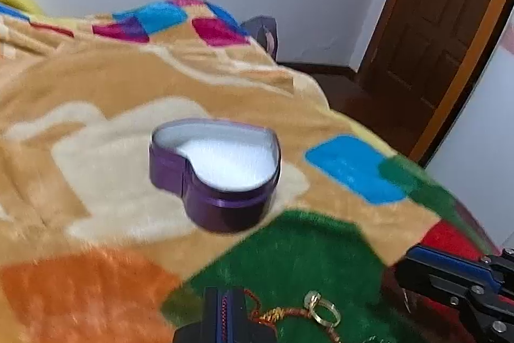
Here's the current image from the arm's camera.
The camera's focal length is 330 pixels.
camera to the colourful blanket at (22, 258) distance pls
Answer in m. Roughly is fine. About 0.14 m.
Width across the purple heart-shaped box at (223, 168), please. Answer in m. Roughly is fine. About 0.09 m.
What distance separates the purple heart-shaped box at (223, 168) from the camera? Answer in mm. About 234 mm.
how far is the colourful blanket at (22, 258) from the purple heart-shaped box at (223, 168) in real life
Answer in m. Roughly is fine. About 0.15 m.
